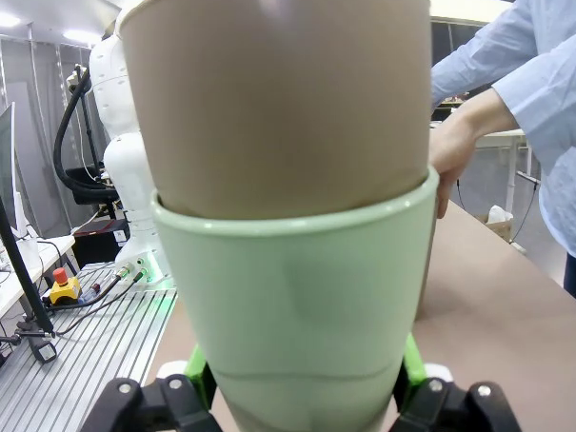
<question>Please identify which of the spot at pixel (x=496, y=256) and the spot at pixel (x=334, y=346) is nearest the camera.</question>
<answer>The spot at pixel (x=334, y=346) sits closer.</answer>
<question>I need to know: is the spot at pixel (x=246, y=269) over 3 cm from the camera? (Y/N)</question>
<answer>Y</answer>
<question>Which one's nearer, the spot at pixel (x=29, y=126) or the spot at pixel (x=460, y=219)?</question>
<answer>Closer: the spot at pixel (x=460, y=219)</answer>
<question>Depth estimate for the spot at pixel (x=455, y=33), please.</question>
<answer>About 568.7 cm.</answer>
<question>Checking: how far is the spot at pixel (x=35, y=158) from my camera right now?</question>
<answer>That's 342.2 cm.</answer>
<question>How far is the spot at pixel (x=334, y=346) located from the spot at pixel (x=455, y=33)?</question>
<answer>Roughly 757.4 cm.</answer>
